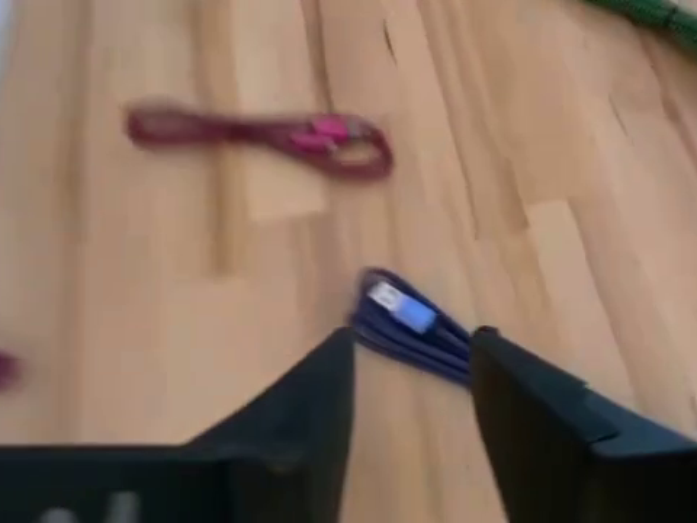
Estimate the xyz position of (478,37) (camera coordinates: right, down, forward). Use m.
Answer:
(0.075, -0.128, 0.265)

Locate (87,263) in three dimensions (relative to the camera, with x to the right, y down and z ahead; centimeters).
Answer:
(-13.5, 0.1, 25.0)

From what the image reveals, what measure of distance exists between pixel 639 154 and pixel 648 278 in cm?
6.6

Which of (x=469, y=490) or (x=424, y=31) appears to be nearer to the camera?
(x=469, y=490)

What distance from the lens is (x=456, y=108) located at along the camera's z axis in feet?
0.826

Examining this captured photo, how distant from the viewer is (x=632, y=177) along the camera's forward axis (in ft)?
0.741

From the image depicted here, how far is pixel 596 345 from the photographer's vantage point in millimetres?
203

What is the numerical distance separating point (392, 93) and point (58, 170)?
192 millimetres

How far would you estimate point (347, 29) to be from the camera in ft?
0.912

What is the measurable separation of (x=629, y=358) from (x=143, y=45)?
319 millimetres

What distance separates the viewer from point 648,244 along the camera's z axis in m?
0.214

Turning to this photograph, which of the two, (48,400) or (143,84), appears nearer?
(48,400)

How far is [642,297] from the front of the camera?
0.207m

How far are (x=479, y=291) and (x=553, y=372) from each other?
141 millimetres

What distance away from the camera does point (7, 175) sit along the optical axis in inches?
10.82

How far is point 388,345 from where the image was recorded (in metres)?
0.209

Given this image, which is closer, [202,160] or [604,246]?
[604,246]

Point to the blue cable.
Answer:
(410, 323)
